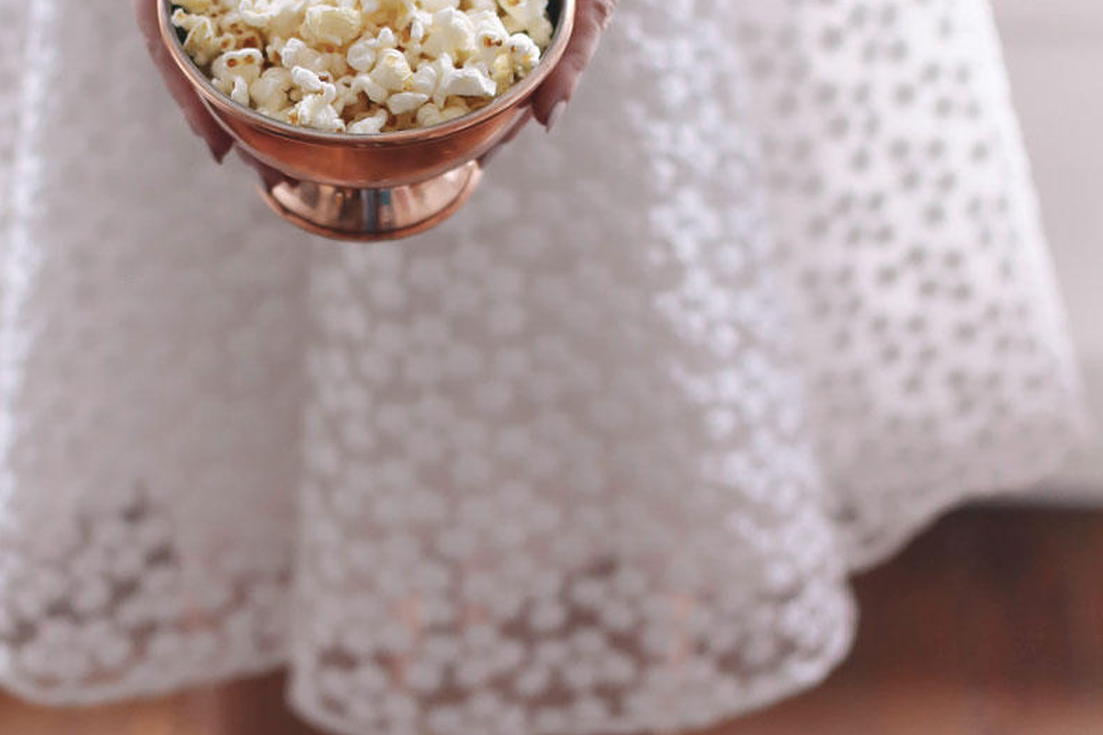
Question: How distant is the bowl of popcorn located at <361, 34> from the copper bowl located at <370, 161>? Round it. Spell it out.
Answer: Five centimetres.

Question: What distance is the bowl of popcorn located at <361, 34> from the camera at? Round it. Spell it out.
Answer: One hundred six centimetres.

Question: Quick one: depth of the copper bowl located at <370, 161>? Round it. Spell it out.
Answer: One hundred four centimetres.

